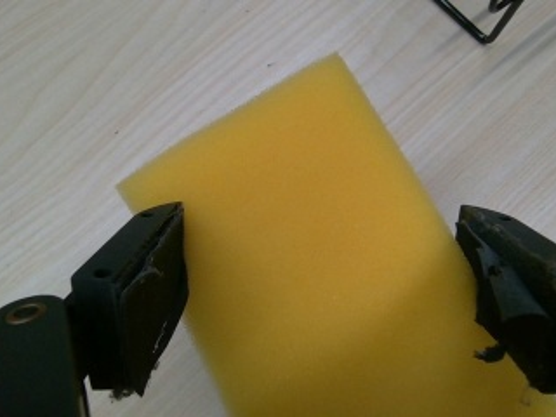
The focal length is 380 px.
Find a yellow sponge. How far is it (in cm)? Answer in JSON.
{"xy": [330, 310], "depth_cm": 9.0}
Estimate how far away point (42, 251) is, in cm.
19.1
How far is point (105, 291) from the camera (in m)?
0.063
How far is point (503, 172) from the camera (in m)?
0.192
